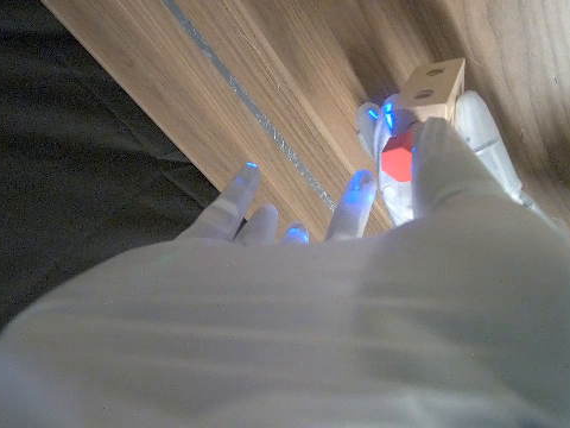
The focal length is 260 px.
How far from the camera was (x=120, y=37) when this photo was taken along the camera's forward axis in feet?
1.484

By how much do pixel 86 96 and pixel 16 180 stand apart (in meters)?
0.175

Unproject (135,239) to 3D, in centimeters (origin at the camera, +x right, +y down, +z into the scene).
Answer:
(-28.1, 4.6, 51.6)

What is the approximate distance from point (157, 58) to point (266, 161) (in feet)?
0.739

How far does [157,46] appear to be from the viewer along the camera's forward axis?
0.425 m

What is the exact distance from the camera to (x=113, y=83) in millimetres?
539

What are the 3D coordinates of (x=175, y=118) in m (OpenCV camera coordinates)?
(-0.207, -0.167, 0.521)

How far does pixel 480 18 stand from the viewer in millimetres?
217

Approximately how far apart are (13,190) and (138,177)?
0.171 metres

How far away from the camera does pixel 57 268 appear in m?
0.447

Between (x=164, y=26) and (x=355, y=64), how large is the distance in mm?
283

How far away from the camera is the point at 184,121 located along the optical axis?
51.3cm

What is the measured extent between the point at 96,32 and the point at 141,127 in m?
0.150

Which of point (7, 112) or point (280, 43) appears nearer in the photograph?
point (280, 43)

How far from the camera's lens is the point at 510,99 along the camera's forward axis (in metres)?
0.239

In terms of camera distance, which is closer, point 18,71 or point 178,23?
point 178,23

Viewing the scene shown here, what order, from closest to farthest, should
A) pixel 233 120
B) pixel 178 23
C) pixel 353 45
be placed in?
pixel 353 45, pixel 178 23, pixel 233 120

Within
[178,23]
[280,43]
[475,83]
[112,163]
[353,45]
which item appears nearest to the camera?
[475,83]

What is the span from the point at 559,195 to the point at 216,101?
46.0 centimetres

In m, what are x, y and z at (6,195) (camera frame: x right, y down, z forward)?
(-0.424, -0.025, 0.430)

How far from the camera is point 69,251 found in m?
0.459

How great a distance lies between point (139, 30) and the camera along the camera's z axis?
421 millimetres

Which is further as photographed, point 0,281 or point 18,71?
point 18,71
